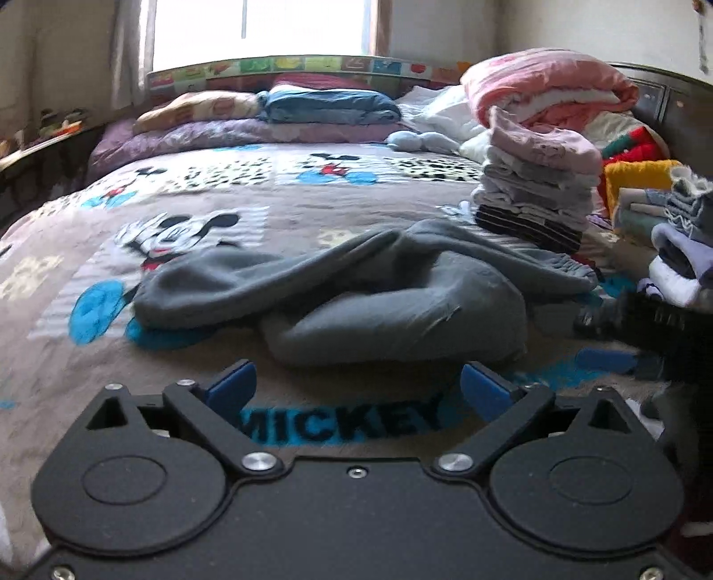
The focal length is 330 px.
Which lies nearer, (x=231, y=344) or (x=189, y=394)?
(x=189, y=394)

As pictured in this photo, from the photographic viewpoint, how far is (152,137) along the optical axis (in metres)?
1.094

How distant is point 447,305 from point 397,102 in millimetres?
1581

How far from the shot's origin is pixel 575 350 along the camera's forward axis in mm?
286

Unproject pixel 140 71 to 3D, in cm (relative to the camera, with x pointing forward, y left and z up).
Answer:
(114.7, 110.8, 110.5)

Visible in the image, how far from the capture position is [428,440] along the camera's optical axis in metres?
0.214

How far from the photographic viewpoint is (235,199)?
592 mm

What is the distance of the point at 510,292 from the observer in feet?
0.780

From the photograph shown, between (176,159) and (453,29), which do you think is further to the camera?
(453,29)

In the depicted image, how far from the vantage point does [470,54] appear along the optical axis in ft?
4.990

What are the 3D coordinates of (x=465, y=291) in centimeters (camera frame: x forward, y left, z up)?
(23.3, -7.8, -0.2)

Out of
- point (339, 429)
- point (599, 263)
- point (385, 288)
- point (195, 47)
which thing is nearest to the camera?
point (339, 429)

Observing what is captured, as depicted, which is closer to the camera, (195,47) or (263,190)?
(263,190)

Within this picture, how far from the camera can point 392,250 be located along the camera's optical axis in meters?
0.283

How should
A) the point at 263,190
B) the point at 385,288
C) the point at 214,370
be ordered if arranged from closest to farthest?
the point at 214,370, the point at 385,288, the point at 263,190

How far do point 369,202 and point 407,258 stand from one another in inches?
13.13

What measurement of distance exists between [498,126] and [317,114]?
0.905 metres

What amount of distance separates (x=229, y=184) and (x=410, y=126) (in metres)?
0.863

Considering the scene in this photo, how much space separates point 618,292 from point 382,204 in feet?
1.397

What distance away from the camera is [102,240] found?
45.1 centimetres

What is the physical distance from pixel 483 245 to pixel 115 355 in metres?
0.366

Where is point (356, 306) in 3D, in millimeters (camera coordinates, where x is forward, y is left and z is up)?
(251, 1, -13)

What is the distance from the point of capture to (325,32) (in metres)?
1.439
